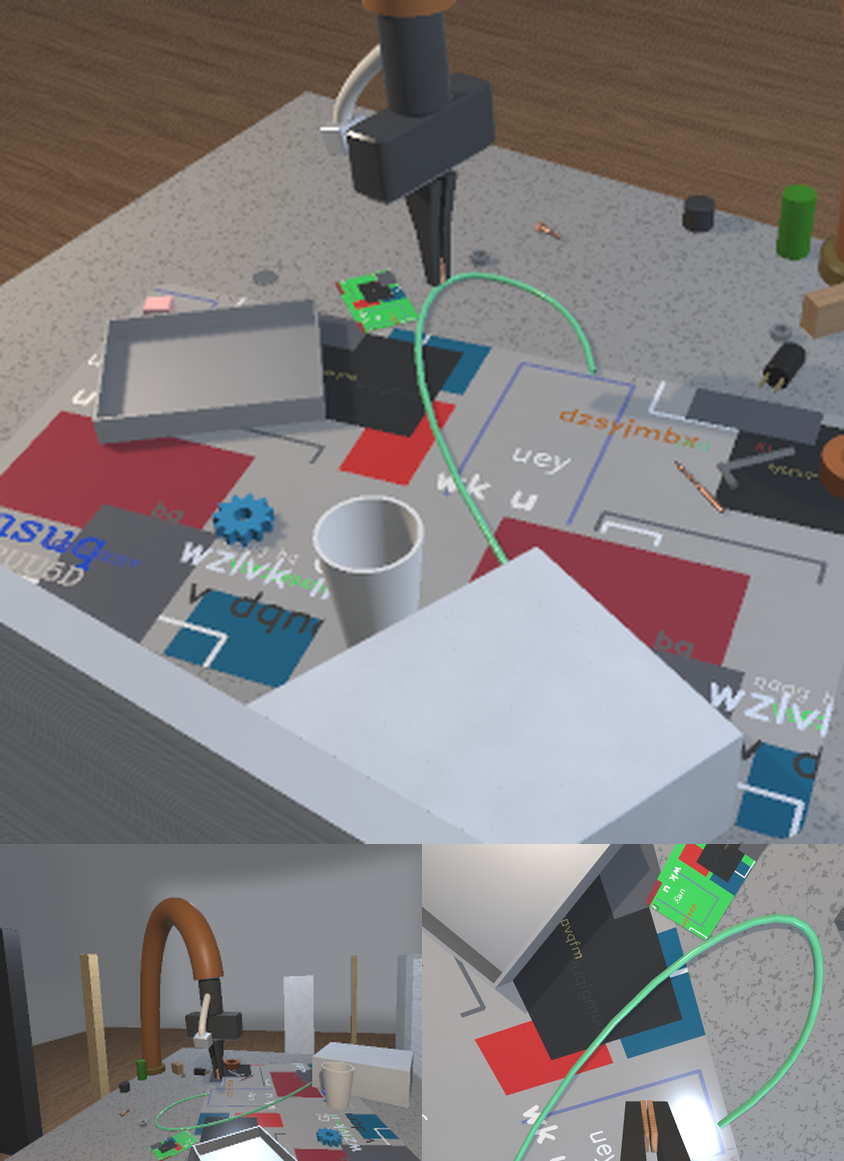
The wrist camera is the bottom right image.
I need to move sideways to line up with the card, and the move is 1.8 in right.
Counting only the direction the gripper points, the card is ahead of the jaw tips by 3.3 in.
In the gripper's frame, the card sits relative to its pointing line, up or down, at 4.6 in up.
